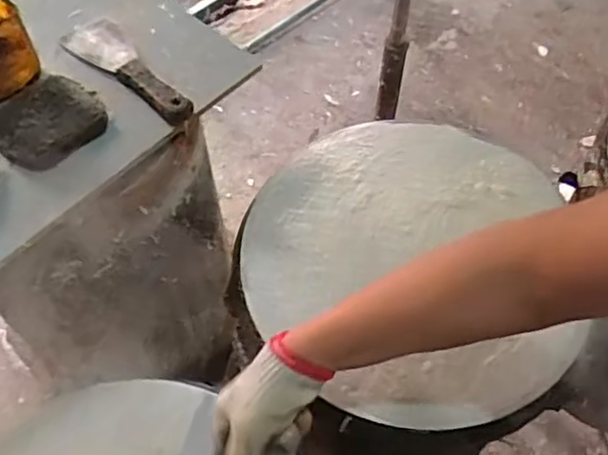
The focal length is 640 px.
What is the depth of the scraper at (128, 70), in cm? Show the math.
Opposite edges: (73, 29), (193, 114)
Physical size ≈ 17.4 cm
Apparent size = √((193 − 73)² + (114 − 29)²) = 147 px
Distance from the camera = focal length × physical size ÷ apparent size = 640 × 17.4 ÷ 147 = 75.8 cm
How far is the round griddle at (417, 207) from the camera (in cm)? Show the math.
Opposite edges: (252, 322), (591, 322)
Physical size ≈ 38.8 cm
Apparent size = 591 − 252 = 339 px
Distance from the camera = focal length × physical size ÷ apparent size = 640 × 38.8 ÷ 339 = 73.3 cm
